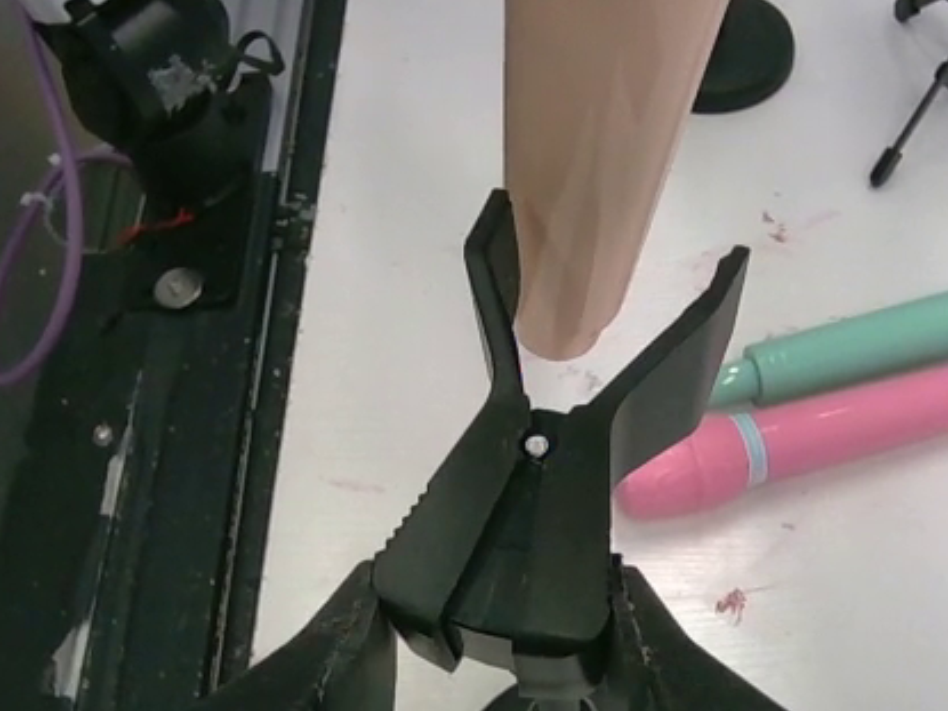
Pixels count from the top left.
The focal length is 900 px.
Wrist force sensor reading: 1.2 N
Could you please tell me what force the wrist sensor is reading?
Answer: The wrist force sensor is reading 1.2 N.
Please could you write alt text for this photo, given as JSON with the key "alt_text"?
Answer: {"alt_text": "An open black gripper over a white surface, with a beige tapered object ahead and green and pink rounded objects lying to the right."}
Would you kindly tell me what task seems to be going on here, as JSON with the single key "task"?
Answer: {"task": "An open black gripper appears to be reaching toward objects on a white surface, possibly to pick one up."}
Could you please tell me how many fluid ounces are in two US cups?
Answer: There are 16 US fluid ounces in two US cups.
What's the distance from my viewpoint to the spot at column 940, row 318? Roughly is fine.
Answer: about 45 cm
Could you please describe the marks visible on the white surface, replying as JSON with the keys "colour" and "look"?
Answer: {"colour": "reddish", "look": "small scattered smudges and scuffs"}
